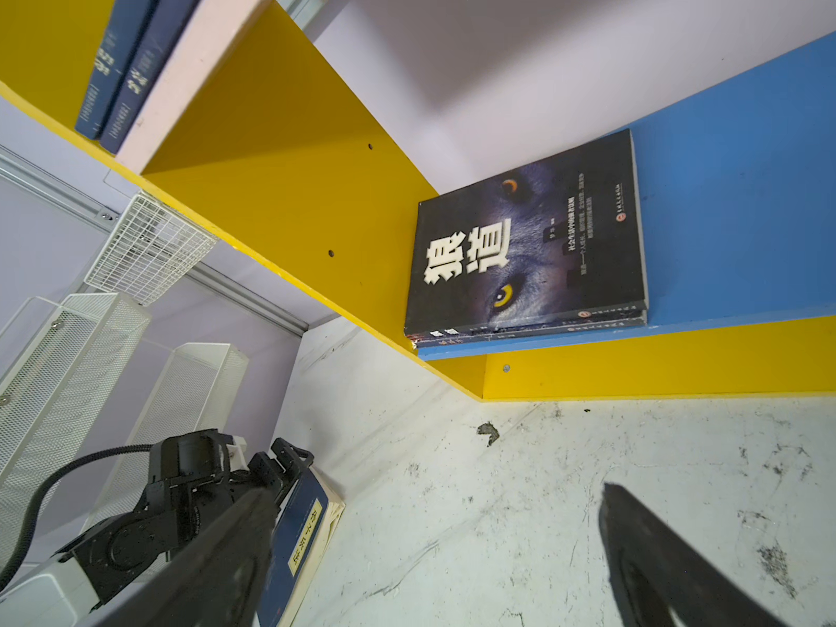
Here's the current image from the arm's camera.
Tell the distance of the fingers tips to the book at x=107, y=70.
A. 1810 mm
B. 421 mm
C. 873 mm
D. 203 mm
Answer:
D
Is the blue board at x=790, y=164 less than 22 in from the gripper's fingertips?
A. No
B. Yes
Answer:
B
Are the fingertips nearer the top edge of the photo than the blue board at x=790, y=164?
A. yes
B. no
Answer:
B
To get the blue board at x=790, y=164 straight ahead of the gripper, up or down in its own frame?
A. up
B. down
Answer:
A
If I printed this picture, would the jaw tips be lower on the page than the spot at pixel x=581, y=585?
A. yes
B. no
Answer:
B
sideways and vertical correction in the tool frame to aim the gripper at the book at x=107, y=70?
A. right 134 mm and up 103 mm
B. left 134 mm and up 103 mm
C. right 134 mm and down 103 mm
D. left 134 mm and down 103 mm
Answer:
B
